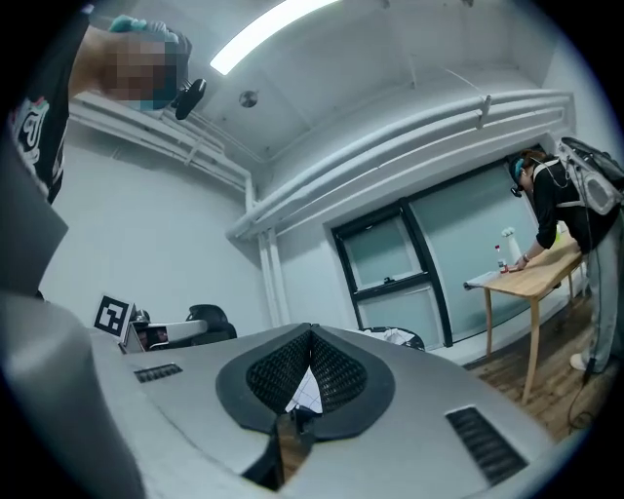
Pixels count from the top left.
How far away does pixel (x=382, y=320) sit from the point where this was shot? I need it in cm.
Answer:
It's roughly 147.0 cm from the lens.
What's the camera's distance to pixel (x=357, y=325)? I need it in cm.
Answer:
About 150.2 cm.
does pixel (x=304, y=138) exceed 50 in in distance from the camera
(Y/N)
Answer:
Y.
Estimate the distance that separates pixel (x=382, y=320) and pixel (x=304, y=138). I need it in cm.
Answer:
Estimated: 254.3 cm.
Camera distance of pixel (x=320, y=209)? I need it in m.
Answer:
Roughly 1.664 m.
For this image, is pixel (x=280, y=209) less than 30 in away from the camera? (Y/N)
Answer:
N.
